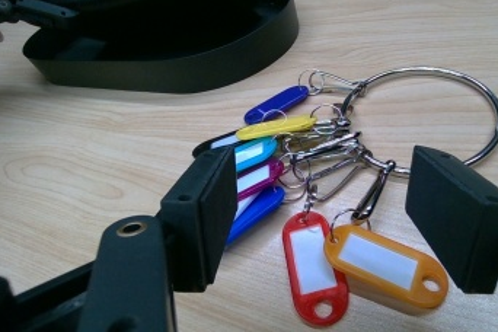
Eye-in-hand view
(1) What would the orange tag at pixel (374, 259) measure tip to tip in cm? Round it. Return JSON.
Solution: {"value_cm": 5}
